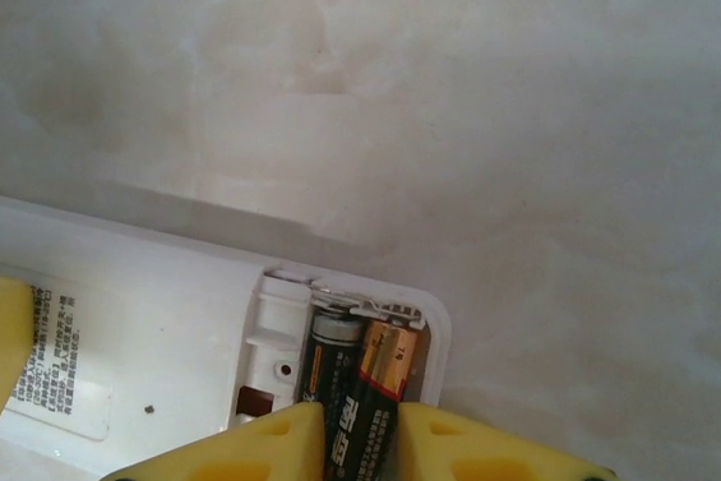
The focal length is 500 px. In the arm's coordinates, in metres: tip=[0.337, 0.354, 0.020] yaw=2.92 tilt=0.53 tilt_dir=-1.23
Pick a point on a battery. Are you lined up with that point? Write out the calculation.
Battery: pixel (368, 416)
Going straight down, the gripper lands at: (362, 427)
Gap right in the image ≈ 0.002 m
Gap up in the image ≈ 0.002 m
Image right, in the arm's axes = (cos(yaw), sin(yaw)) = (cos(2.92), sin(2.92)) = (-0.976, 0.220)
Image up, in the arm's axes = (-sin(yaw), cos(yaw)) = (-0.220, -0.976)
Move = gap right × image right + gap up × image up = 0.002 × (-0.976, 0.220) + 0.002 × (-0.220, -0.976) = (-0.002, -0.002) m
Goal = tip + move = (0.337, 0.354) + (-0.002, -0.002) = (0.335, 0.352) m
Distance to move = √((-0.002)² + (-0.002)²) = 0.003 m
Lined up (within 0.02 m)? 0.003 < 0.02, so yes
